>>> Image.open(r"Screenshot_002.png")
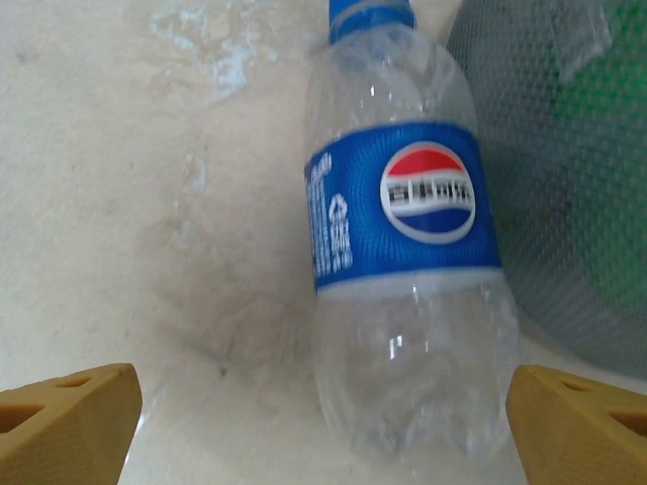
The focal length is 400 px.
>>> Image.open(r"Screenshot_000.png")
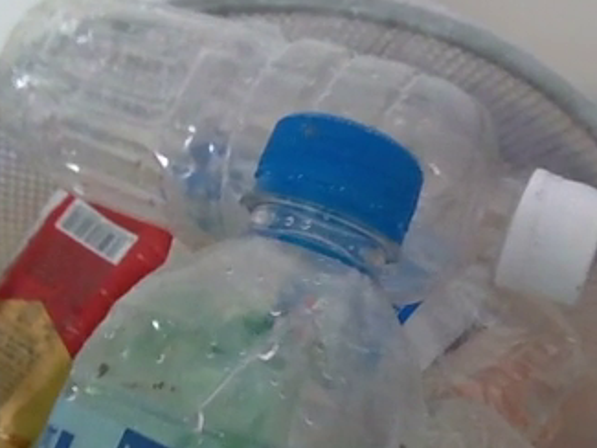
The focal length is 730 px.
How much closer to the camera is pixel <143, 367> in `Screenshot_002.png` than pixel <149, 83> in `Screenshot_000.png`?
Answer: 58 mm
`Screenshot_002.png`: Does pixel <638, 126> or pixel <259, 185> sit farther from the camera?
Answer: pixel <259, 185>
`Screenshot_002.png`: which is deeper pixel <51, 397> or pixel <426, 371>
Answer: pixel <426, 371>
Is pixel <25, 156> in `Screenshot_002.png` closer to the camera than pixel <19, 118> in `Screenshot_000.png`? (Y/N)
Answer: Y
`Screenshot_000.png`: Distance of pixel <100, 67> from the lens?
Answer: ~199 mm
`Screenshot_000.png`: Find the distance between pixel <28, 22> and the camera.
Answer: ~210 mm
